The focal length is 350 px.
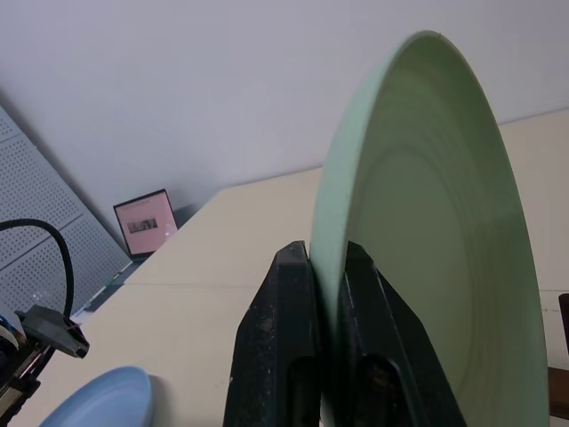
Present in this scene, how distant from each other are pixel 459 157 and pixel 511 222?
2.05 inches

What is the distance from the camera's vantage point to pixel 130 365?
475 millimetres

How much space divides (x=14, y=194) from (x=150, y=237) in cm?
48.7

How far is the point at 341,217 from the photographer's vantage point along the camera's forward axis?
7.2 centimetres

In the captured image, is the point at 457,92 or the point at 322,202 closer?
the point at 322,202

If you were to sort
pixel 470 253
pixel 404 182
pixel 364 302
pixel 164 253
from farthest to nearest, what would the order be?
1. pixel 164 253
2. pixel 470 253
3. pixel 404 182
4. pixel 364 302

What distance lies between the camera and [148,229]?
3.568 ft

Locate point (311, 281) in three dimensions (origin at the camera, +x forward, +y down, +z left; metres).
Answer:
(0.070, 0.013, -0.006)

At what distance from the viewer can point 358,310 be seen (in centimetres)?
6.4

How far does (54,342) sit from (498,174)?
0.262 meters

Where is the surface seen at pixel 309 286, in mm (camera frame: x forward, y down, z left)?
(68, 14, -6)

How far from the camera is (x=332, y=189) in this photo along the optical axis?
3.02 inches

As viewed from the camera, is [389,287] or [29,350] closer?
[389,287]

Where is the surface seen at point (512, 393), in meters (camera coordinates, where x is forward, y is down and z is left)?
(0.160, 0.082, -0.107)

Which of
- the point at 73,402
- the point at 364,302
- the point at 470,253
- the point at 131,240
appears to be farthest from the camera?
the point at 131,240

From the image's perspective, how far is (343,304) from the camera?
0.221 ft

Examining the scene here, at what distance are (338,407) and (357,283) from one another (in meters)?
0.024

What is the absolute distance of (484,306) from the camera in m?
0.181

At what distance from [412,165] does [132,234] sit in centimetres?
112.2

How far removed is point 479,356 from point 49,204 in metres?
1.374

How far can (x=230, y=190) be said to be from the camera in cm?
88.6

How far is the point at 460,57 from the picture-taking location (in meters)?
0.141

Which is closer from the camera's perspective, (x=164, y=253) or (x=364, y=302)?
(x=364, y=302)
